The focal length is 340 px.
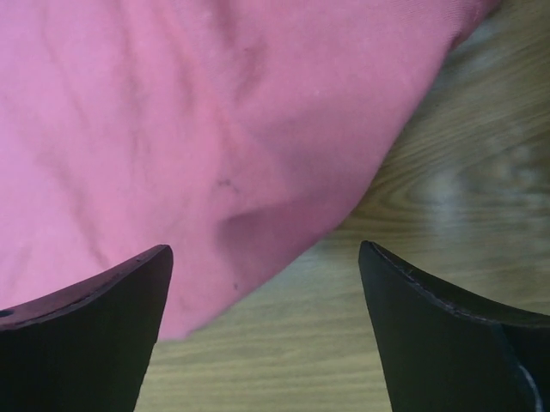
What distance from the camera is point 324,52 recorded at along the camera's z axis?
14.8 cm

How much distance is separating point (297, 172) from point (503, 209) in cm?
9.3

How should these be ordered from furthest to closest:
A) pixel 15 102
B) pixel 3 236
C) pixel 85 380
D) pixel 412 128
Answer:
pixel 3 236, pixel 15 102, pixel 412 128, pixel 85 380

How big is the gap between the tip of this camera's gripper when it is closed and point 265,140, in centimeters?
5.5

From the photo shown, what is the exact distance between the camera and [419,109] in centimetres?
14.5

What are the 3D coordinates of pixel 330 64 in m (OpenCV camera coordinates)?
(0.024, -0.063, 0.149)

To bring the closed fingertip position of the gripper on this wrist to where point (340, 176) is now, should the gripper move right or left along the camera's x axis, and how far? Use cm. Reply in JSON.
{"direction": "right", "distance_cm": 3.6}

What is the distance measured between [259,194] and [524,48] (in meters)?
0.126

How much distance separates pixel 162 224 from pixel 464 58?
0.170 m

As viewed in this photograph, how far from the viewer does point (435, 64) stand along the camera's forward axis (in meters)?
0.138

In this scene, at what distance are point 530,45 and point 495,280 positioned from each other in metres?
0.100

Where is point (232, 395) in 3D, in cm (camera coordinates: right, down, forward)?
(-2.9, 12.4, 22.3)

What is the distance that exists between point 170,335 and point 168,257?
0.339 ft

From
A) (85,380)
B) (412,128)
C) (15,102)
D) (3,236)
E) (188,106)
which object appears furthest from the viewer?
(3,236)

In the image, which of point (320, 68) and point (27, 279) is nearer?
point (320, 68)

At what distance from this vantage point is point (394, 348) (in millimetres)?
106

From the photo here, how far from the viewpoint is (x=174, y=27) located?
162 millimetres

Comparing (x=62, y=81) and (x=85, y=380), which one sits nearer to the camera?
(x=85, y=380)

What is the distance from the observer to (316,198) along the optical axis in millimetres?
168

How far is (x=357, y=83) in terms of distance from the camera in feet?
0.486

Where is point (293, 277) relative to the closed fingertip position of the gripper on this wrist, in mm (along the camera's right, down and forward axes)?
(14, 18, 36)

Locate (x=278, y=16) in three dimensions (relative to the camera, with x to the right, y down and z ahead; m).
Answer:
(0.001, -0.085, 0.149)

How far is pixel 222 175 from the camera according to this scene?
178 mm

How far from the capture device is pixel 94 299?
87 millimetres

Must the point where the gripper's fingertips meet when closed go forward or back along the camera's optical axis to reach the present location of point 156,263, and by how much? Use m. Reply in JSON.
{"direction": "back", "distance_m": 0.021}

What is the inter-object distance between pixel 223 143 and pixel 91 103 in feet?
0.266

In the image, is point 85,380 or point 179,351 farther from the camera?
point 179,351
